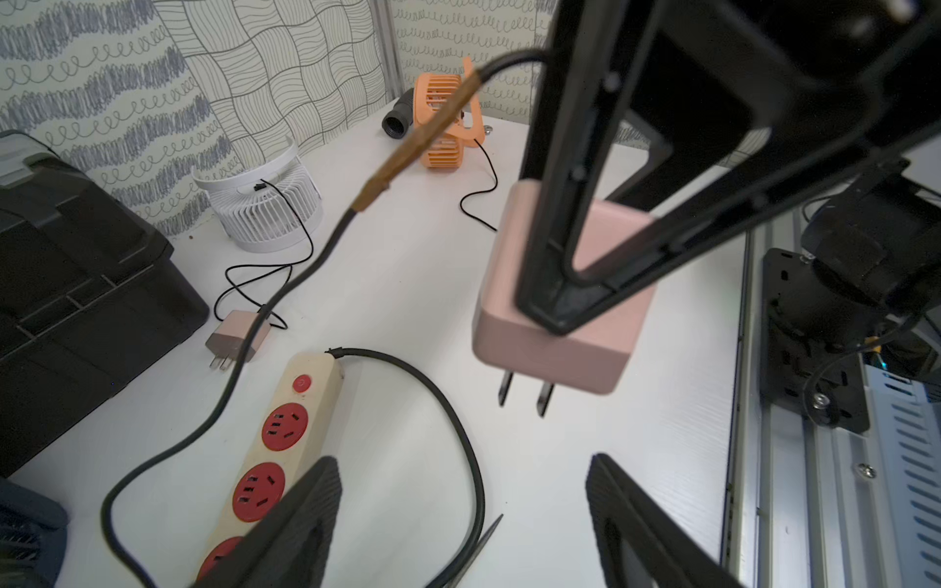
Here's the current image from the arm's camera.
Which direction, right or left, gets the pink plug adapter over to the white desk fan?
(1) right
(2) left
(2)
To reach the pink plug adapter in this image, which way should the white desk fan go vertically?
(1) down
(2) up
(1)
Imagine the robot picked up the pink plug adapter and placed it at the white desk fan. Would it have moved the object closer to the camera or farther from the camera?
(1) farther
(2) closer
(1)
